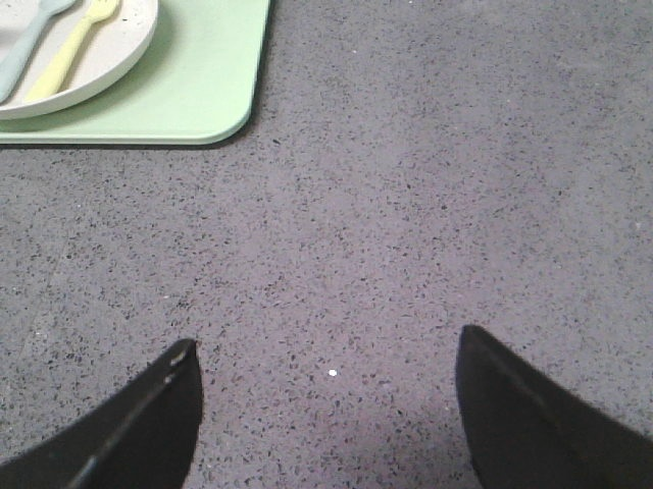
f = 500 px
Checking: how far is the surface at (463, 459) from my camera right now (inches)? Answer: 9.2 in.
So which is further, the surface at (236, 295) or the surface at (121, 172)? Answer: The surface at (121, 172).
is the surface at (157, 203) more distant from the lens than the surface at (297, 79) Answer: No.
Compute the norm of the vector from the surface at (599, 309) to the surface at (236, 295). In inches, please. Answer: 7.8 in.
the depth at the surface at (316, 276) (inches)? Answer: 11.5 in.
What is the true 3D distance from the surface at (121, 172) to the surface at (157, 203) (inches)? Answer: 1.6 in.
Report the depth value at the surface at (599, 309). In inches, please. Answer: 10.7 in.
